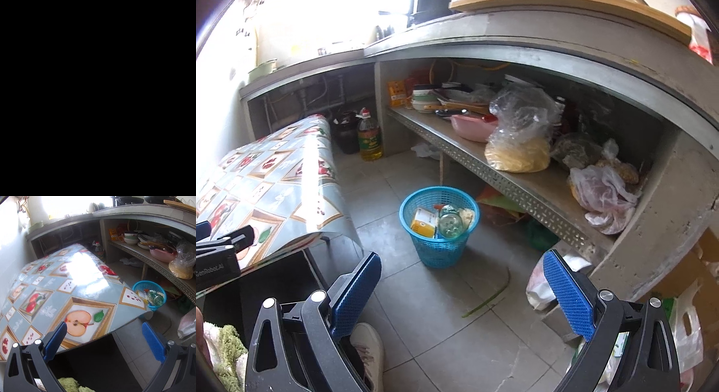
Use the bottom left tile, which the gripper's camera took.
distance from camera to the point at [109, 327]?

approx. 16.8cm

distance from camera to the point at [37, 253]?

approx. 110.5cm

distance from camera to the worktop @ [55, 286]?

approx. 30.1cm

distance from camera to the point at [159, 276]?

approx. 92.7cm

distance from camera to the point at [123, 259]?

approx. 133.8cm

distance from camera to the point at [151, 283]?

approx. 60.8cm

